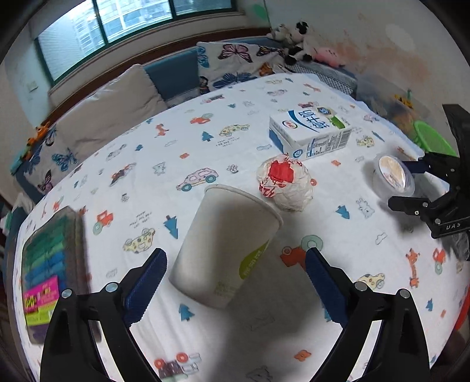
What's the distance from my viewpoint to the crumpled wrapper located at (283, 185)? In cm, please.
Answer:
16.0cm.
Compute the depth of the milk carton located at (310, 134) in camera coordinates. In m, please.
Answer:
0.194m.
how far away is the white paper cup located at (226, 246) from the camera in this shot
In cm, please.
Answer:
11.9cm.
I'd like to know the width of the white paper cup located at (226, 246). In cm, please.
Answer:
5.5cm.
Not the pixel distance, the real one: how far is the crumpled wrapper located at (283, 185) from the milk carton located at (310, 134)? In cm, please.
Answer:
8.8cm.
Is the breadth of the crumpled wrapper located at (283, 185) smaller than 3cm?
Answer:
No.
